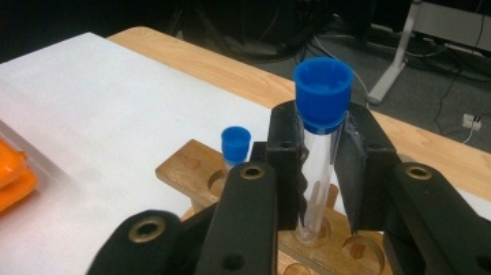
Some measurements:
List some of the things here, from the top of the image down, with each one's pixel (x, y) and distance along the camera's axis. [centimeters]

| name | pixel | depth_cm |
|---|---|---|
| white power adapter | [469, 121] | 136.7 |
| wooden test tube rack | [195, 169] | 19.4 |

